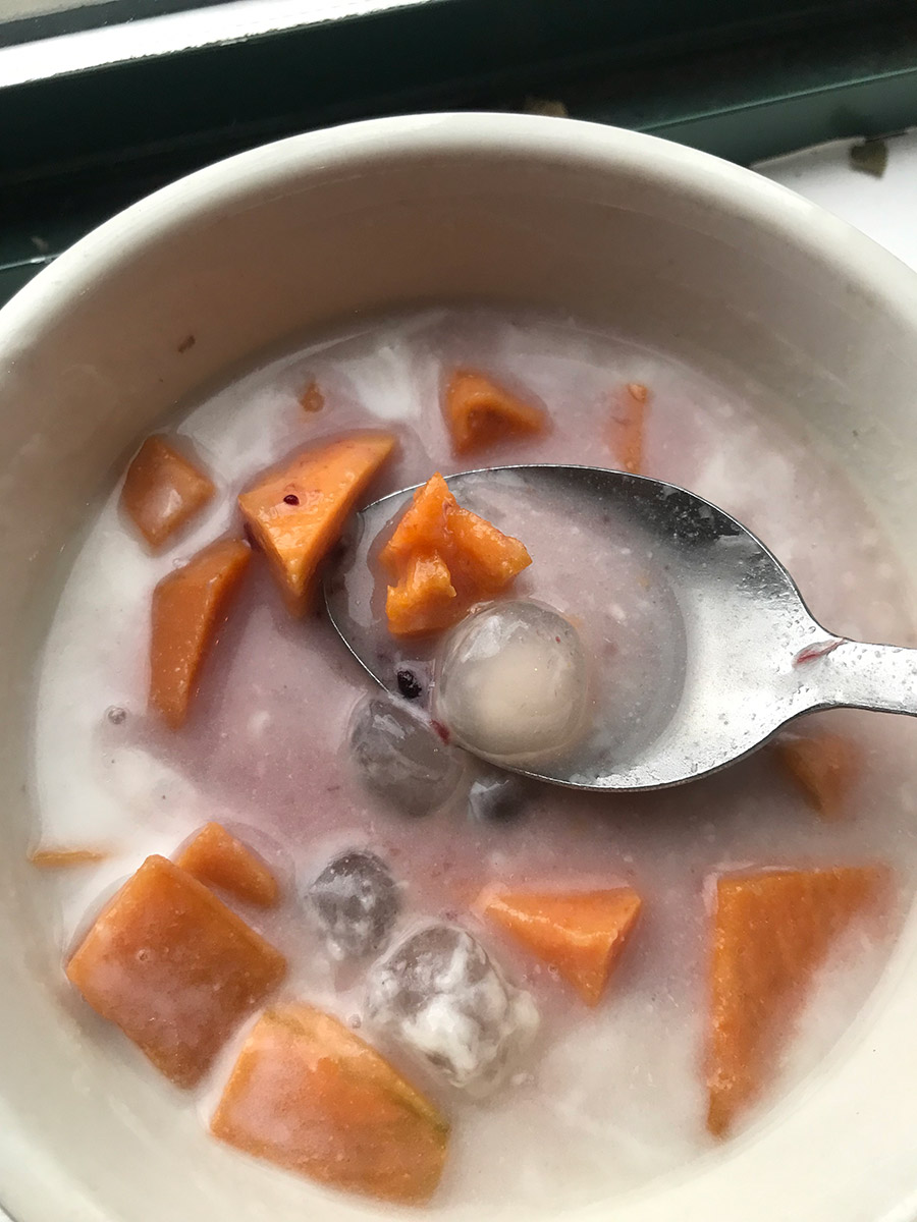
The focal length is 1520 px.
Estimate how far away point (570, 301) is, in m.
0.21
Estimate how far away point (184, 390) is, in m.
0.20
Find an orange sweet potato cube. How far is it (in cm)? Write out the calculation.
Pixel: (770, 969)
Opposite edges: (707, 1125), (814, 872)
Apparent span = √((814 - 707)² + (1125 - 872)²) = 275 px
Actual span ≈ 3.4 cm
Depth = focal length × actual span / apparent span = 1520 × 3.4 / 275 = 18.8 cm
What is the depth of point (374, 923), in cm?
18.7
